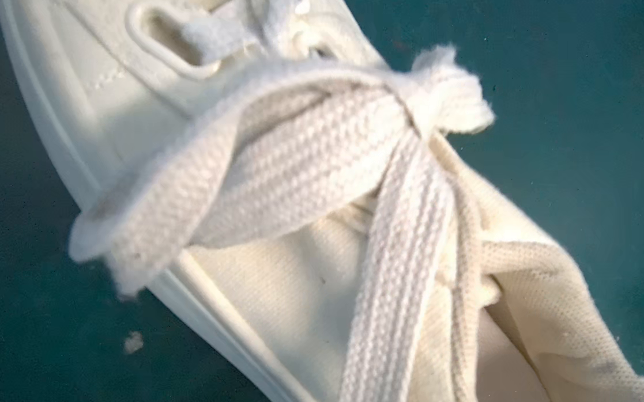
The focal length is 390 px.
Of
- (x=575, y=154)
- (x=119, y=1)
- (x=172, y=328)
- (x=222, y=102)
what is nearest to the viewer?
(x=222, y=102)

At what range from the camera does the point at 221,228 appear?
7.3 cm

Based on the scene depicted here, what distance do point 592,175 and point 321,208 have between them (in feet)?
0.693

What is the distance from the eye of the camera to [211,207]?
2.85 inches

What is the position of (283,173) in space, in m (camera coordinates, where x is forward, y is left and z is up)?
(0.071, 0.006, 0.004)

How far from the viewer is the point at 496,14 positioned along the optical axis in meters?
0.226

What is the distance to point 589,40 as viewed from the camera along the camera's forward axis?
24.9cm

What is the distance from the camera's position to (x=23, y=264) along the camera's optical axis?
0.123 metres

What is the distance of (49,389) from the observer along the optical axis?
0.113m

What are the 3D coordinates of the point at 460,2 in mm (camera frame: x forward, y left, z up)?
(219, -74, 94)

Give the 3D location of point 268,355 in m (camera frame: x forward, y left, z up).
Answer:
(0.088, 0.012, -0.034)

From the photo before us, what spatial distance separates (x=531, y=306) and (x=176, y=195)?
8.5cm

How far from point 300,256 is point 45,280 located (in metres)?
0.085

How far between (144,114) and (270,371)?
0.202 feet

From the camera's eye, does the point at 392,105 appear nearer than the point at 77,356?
Yes

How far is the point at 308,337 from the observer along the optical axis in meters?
0.086

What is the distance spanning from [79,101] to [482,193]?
90 millimetres

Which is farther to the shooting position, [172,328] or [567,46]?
[567,46]

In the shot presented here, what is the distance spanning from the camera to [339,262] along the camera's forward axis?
3.28 inches

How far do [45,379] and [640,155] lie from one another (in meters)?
0.314

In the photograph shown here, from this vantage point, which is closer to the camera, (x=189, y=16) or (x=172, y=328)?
(x=189, y=16)

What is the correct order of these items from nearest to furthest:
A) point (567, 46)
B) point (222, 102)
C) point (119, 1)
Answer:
point (222, 102)
point (119, 1)
point (567, 46)

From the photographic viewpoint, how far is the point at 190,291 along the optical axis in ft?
0.302
